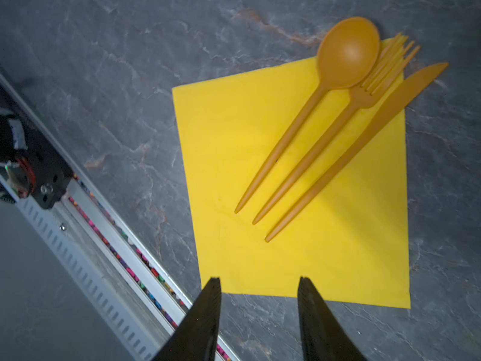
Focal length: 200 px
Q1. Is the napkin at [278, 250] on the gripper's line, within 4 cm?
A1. no

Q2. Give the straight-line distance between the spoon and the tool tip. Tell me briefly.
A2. About 15.7 cm.

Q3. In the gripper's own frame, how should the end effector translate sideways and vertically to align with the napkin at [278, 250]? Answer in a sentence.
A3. Move the gripper 2.2 cm to the right and 6.2 cm down.

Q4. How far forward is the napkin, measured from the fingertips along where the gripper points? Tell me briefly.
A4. About 8.2 cm along the axis.

